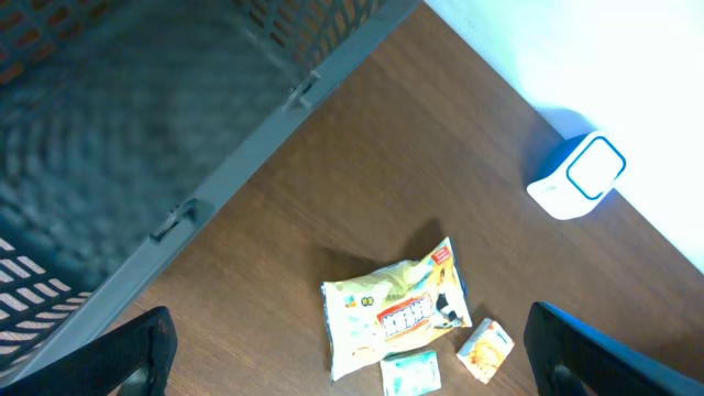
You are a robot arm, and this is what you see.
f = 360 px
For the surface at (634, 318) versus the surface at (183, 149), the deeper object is the surface at (634, 318).
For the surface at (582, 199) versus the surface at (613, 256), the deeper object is the surface at (613, 256).
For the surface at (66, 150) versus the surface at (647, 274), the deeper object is the surface at (647, 274).
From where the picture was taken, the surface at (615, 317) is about 621 millimetres away.
